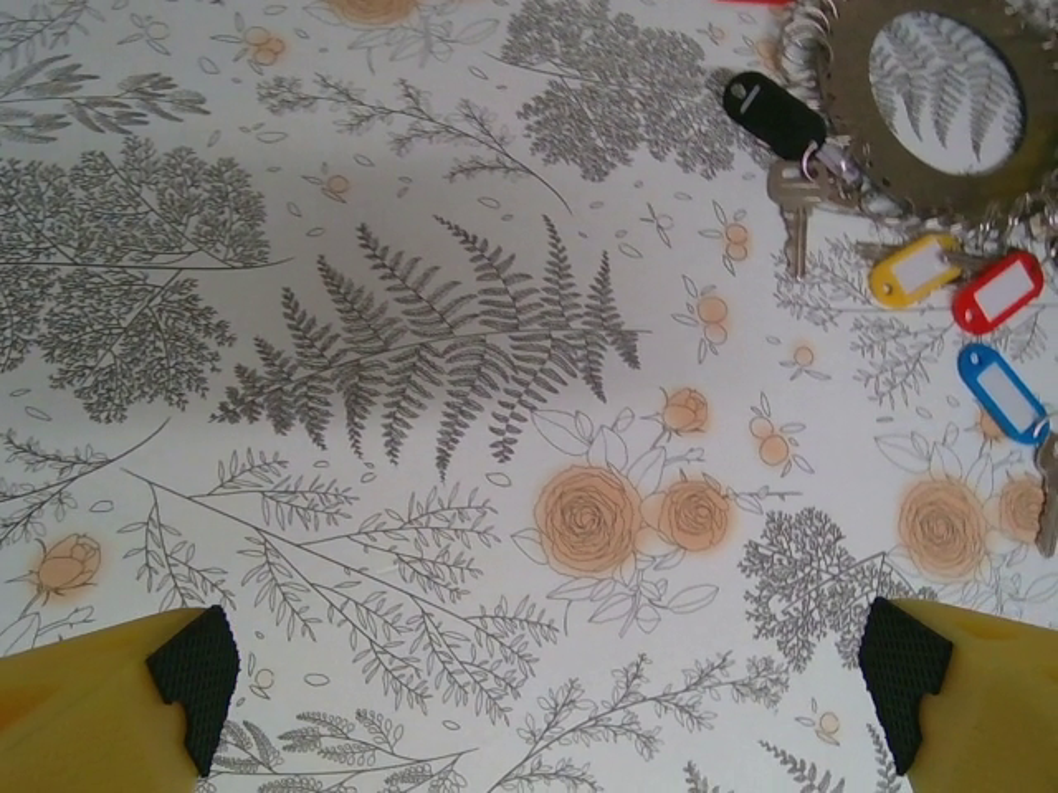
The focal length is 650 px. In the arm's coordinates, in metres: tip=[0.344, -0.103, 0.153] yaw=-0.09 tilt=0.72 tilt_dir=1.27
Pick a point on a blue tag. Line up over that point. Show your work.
Blue tag: at (986, 372)
Spot straight below the gripper: (476, 590)
Gap right in the picture ~ 0.219 m
Gap up in the picture ~ 0.084 m
Picture right, in the arm's axes = (cos(yaw), sin(yaw)) = (cos(-0.09), sin(-0.09)) = (0.996, -0.090)
Picture up, in the arm's axes = (-sin(yaw), cos(yaw)) = (0.090, 0.996)
Move = gap right * picture right + gap up * picture up = 0.219 * (0.996, -0.090) + 0.084 * (0.090, 0.996) = (0.226, 0.064) m
New position = tip + move = (0.344, -0.103) + (0.226, 0.064) = (0.570, -0.039) m
Distance to move = sqrt(0.226**2 + 0.064**2) = 0.235 m
Lined up already (within 0.02 m)? 0.235 >= 0.02, so no
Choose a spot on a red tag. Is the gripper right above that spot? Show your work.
Red tag: at (1012, 281)
Spot straight below the gripper: (476, 590)
Gap right in the picture ~ 0.238 m
Gap up in the picture ~ 0.126 m
Picture right, in the arm's axes = (cos(yaw), sin(yaw)) = (cos(-0.09), sin(-0.09)) = (0.996, -0.090)
Picture up, in the arm's axes = (-sin(yaw), cos(yaw)) = (0.090, 0.996)
Move = gap right * picture right + gap up * picture up = 0.238 * (0.996, -0.090) + 0.126 * (0.090, 0.996) = (0.248, 0.104) m
New position = tip + move = (0.344, -0.103) + (0.248, 0.104) = (0.592, 0.001) m
Distance to move = sqrt(0.248**2 + 0.104**2) = 0.269 m
Lined up (within 0.02 m)? 0.269 >= 0.02, so no
